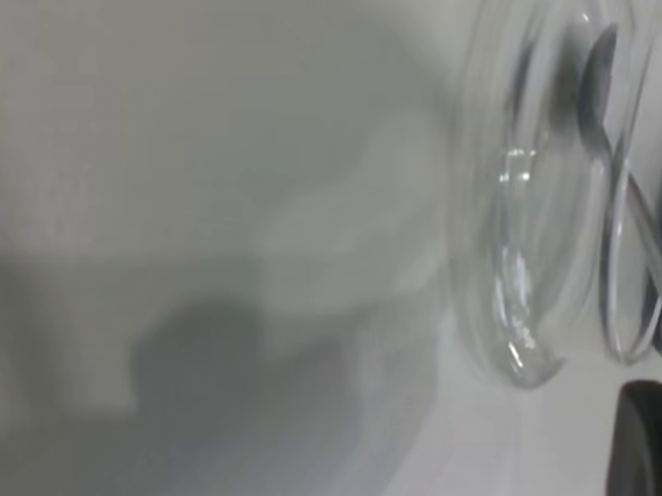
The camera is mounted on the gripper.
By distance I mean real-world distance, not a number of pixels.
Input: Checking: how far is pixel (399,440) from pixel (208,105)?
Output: The direct distance between pixel (399,440) and pixel (208,105) works out to 76 mm.
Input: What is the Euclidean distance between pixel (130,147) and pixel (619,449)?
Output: Between pixel (130,147) and pixel (619,449), the distance is 82 mm.
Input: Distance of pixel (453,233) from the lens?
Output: Pixel (453,233) is at a depth of 145 mm.
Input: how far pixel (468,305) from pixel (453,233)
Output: The Euclidean distance from pixel (468,305) to pixel (453,233) measures 15 mm.
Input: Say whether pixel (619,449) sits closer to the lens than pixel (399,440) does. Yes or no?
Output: Yes.
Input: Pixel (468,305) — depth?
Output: The depth of pixel (468,305) is 153 mm.
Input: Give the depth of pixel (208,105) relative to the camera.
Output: From the viewpoint of this photo, pixel (208,105) is 89 mm away.
